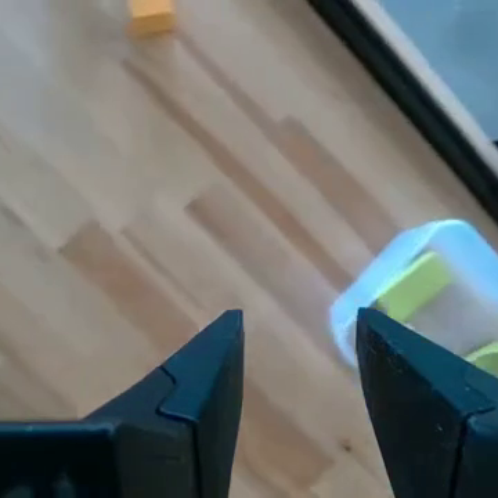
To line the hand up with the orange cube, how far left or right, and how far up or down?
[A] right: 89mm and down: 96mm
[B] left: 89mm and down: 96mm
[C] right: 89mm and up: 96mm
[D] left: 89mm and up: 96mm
[D] left: 89mm and up: 96mm
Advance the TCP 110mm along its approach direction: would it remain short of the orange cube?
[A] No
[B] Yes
[B] Yes
